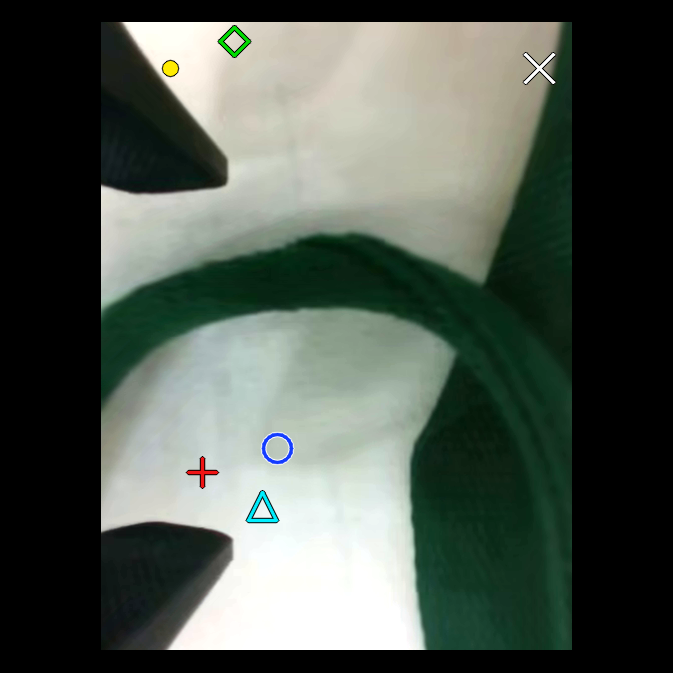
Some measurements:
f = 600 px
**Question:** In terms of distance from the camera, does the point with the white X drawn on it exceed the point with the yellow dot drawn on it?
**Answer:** Nope.

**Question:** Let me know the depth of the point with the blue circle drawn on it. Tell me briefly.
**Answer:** 6.3 in or so.

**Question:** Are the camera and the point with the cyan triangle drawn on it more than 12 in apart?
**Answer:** Nope.

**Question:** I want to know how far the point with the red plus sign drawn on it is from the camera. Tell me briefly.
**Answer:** About 6.6 in from the camera.

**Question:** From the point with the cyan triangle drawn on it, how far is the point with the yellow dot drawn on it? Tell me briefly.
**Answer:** 4.9 in or so.

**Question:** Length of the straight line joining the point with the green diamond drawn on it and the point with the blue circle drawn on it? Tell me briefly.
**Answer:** Somewhere around 4.3 in.

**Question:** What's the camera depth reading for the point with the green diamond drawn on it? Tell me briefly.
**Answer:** Close to 6.5 in.

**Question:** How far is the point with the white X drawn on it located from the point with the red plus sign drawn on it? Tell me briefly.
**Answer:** approx 5.2 in

